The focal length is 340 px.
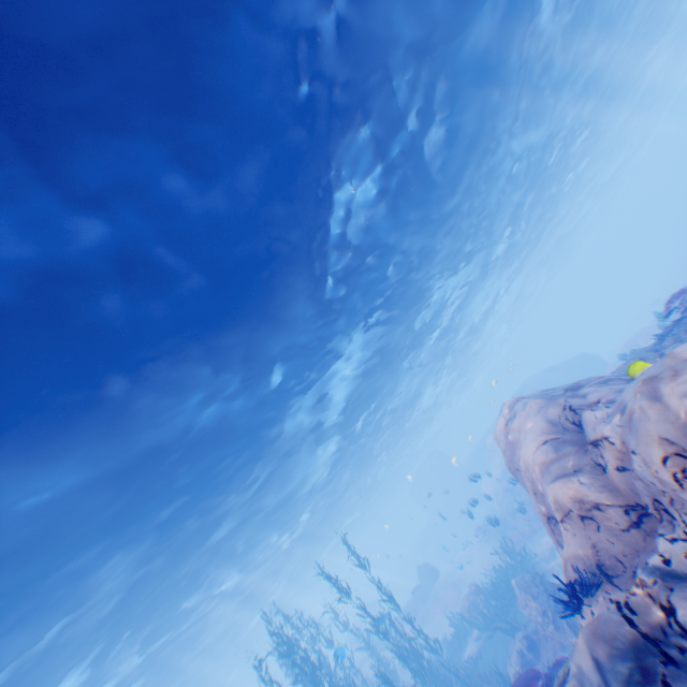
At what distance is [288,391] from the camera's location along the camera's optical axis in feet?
48.3

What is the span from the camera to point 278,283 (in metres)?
10.8

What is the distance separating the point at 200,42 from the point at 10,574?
13.6 meters

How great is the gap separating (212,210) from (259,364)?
5.78m

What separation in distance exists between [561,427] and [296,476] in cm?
1718

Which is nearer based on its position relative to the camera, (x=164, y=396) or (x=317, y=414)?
(x=164, y=396)

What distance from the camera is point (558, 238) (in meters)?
42.1

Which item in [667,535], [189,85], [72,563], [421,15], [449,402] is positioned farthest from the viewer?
[449,402]

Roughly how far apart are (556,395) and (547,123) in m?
19.4

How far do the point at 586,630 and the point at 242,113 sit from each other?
9.57 metres

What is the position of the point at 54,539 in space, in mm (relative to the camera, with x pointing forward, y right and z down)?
(9734, -8198, 5552)

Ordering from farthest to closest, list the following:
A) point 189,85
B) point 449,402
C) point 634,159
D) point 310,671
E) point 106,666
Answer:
point 634,159 → point 449,402 → point 106,666 → point 310,671 → point 189,85

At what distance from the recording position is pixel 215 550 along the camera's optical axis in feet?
59.4

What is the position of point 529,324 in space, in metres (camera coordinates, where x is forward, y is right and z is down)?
(71.44, 38.73, -3.91)

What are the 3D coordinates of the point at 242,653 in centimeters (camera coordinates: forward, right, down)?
(3812, -1126, 3437)

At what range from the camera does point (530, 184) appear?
2323 centimetres

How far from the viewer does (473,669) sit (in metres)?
15.7

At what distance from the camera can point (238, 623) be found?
30.0 meters

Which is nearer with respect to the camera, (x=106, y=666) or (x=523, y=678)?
(x=523, y=678)

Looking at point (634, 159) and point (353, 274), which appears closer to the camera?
point (353, 274)

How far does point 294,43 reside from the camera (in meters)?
7.21

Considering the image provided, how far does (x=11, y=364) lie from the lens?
6613 millimetres

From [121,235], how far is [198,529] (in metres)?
13.9
